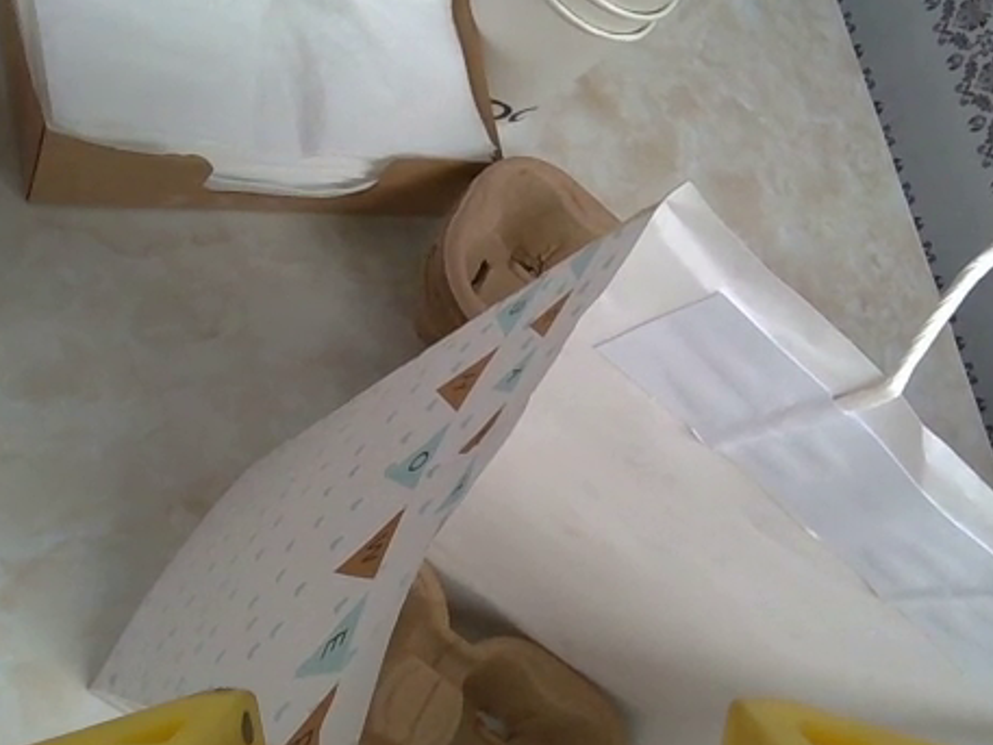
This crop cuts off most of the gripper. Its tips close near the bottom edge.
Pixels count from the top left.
**Find the left/right offset of the bag near (676, 526) relative to the tips of the gripper. In cm, please.**
Close to 5.4 cm right.

**Find the distance between the cup carrier near (492, 730) and the camera. In cm, please.**
The cup carrier near (492, 730) sits about 39.5 cm away.

**fingertips to the bag near (676, 526), forward component along the tool axis only (cm)?**
14.6 cm along the approach axis.

